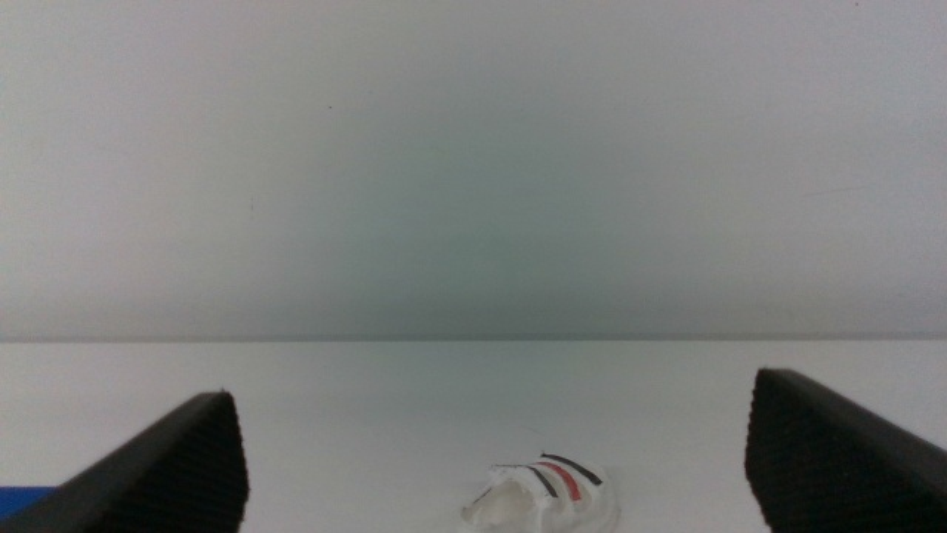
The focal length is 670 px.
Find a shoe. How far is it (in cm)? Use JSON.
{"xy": [540, 489], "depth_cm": 37.5}
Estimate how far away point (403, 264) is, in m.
0.673
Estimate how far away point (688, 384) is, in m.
0.553
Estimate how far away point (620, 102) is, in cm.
61.3
